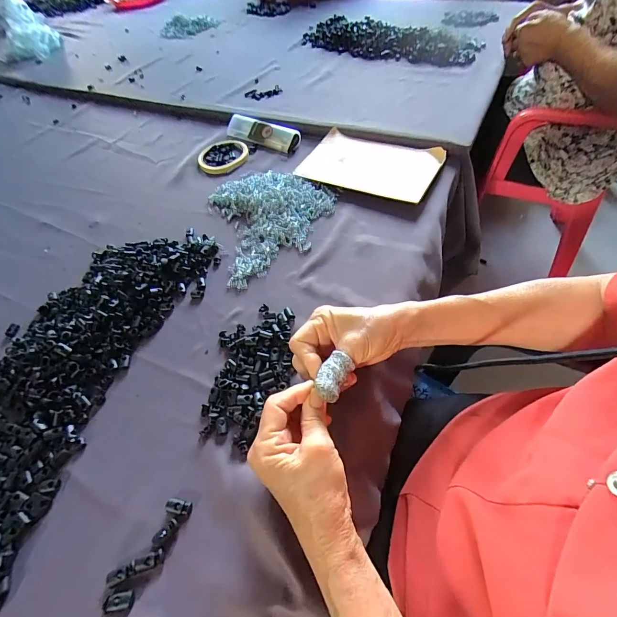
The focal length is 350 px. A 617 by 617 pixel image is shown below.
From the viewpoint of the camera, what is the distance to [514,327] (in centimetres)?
33.5

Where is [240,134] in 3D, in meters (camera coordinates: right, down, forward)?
(-0.134, -0.346, 0.685)

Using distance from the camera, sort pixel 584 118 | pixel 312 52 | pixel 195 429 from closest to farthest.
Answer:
pixel 195 429 → pixel 584 118 → pixel 312 52

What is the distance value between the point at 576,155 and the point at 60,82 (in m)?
1.340

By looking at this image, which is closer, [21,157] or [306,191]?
[306,191]

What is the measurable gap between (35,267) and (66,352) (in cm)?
22.0

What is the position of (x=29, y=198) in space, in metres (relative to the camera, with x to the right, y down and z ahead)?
(-0.487, -0.193, 0.611)

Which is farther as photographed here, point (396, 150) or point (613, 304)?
point (396, 150)

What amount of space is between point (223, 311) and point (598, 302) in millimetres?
392

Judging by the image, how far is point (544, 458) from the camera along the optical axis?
0.245 metres

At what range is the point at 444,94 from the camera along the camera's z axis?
70.7 cm

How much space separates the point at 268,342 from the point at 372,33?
94.3cm

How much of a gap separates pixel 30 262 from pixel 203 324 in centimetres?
31.6

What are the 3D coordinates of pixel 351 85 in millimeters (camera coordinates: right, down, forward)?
(92, -475, 726)

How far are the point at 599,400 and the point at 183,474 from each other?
12.98 inches

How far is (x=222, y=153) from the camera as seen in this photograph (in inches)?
25.46

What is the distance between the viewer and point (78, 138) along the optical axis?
767mm

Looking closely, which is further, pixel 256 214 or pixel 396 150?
pixel 396 150

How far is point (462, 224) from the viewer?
2.228 feet

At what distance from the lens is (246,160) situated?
635 millimetres

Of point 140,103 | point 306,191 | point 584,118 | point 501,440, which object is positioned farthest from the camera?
point 140,103

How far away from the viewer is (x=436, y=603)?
0.810 ft

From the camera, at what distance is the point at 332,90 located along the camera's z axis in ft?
2.435
